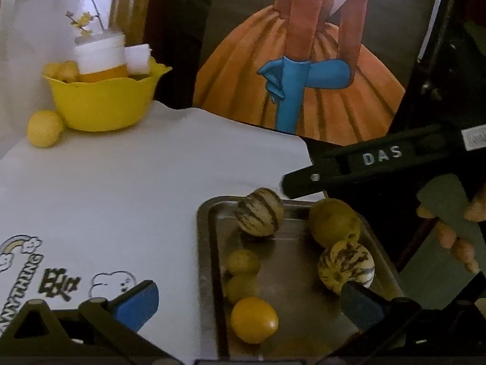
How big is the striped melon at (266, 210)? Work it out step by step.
Actual span ≈ 4.9 cm
Edge pixels: (240, 228), (282, 201)
Span in the image = √((282 − 240)² + (228 − 201)²) = 50 px
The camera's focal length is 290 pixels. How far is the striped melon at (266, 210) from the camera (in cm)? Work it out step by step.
Depth = focal length × actual span / span in the image = 290 × 4.9 / 50 = 28.4 cm
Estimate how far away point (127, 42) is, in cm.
43.3
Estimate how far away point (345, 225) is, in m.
0.268
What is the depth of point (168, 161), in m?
0.376
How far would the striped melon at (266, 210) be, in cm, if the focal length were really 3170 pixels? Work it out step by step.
Depth = focal length × actual span / span in the image = 3170 × 4.9 / 50 = 310.7 cm
